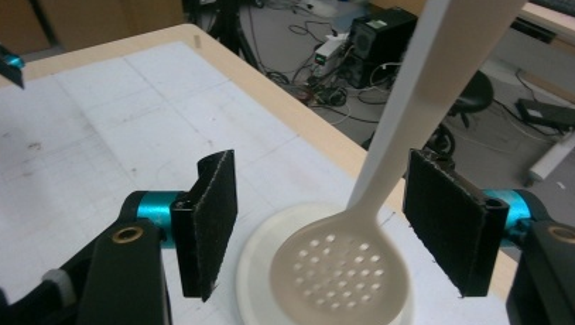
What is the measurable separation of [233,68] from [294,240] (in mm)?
515

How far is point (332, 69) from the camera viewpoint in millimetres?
1789

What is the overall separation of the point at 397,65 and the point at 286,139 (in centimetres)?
134.9

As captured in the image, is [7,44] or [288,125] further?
[7,44]

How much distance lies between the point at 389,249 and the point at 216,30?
4.802ft

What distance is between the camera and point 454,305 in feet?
1.159

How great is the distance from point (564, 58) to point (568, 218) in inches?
30.55

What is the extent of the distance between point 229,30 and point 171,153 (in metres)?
1.158

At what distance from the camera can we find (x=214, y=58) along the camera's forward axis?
2.221 ft

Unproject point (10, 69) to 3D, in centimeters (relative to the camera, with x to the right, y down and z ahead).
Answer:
(-30.6, -10.2, 33.8)

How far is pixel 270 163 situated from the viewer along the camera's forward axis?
476mm

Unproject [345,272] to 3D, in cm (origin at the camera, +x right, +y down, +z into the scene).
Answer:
(4.5, 8.5, 23.7)

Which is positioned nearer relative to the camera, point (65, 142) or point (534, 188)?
point (65, 142)

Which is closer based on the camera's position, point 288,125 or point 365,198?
point 365,198

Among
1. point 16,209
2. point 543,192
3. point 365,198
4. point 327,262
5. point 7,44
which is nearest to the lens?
point 365,198

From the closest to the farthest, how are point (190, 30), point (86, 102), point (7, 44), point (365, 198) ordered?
1. point (365, 198)
2. point (86, 102)
3. point (190, 30)
4. point (7, 44)

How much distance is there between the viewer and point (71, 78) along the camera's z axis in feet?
1.839

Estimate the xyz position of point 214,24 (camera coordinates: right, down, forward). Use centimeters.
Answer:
(-34.8, -65.4, 145.0)

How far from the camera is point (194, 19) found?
5.112ft

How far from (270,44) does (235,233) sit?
71.90 inches

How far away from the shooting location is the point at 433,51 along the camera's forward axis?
112 mm

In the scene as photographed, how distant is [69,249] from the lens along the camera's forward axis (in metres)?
0.356

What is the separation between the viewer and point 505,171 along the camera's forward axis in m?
1.400
